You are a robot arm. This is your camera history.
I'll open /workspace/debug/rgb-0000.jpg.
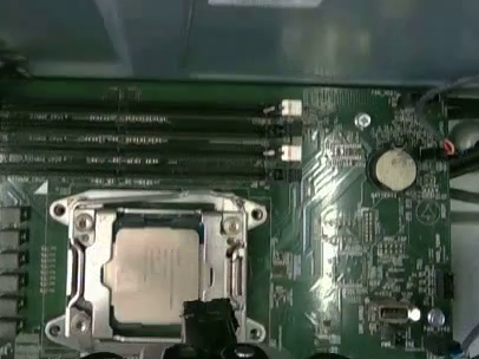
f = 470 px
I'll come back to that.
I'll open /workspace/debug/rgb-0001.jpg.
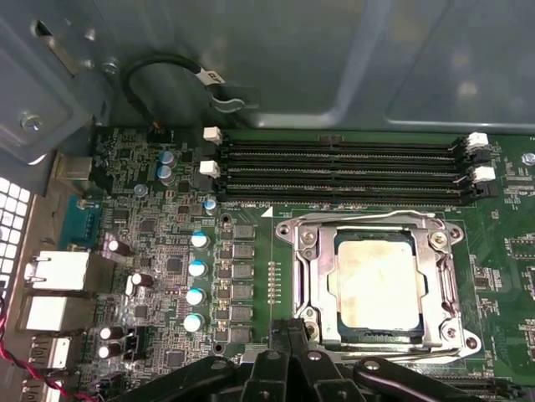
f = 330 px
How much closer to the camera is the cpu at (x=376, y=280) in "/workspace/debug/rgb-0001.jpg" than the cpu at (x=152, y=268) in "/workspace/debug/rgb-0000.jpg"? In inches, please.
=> 1.9 inches
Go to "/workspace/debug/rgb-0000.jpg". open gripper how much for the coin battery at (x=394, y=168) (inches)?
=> 0.8 inches
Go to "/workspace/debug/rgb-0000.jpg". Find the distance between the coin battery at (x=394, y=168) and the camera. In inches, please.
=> 8.8 inches
